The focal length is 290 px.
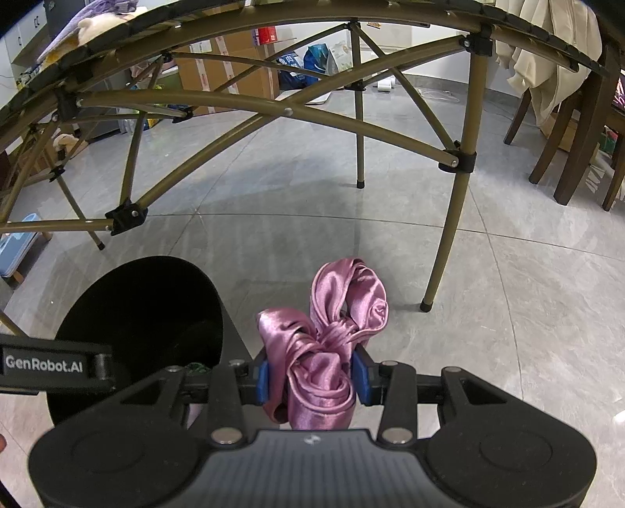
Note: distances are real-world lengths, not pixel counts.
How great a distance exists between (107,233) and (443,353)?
3.368ft

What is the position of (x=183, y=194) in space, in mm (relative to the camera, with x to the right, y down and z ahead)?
(-437, -298, 872)

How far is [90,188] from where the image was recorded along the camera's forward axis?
106.7cm

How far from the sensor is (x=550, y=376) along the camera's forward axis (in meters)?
0.409

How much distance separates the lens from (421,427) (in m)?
0.402

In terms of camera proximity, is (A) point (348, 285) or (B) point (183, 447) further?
(A) point (348, 285)

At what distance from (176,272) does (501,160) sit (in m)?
1.194

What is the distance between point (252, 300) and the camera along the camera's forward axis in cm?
58.0

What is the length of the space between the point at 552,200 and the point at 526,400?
30.51 inches

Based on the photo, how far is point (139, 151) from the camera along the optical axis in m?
1.255

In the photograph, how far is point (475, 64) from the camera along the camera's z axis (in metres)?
0.198

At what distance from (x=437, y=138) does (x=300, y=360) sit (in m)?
1.236

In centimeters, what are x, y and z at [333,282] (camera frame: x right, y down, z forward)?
(1.1, 0.0, 15.6)

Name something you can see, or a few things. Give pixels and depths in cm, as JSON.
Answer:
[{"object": "pink satin cloth", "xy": [324, 344], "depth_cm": 13.3}, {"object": "grey floor", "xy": [488, 297], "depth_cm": 53.7}]

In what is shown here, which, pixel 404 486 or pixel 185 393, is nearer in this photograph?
pixel 404 486

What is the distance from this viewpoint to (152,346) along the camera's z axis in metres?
0.360

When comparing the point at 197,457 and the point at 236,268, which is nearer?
the point at 197,457

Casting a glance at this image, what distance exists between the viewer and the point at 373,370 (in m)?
0.104
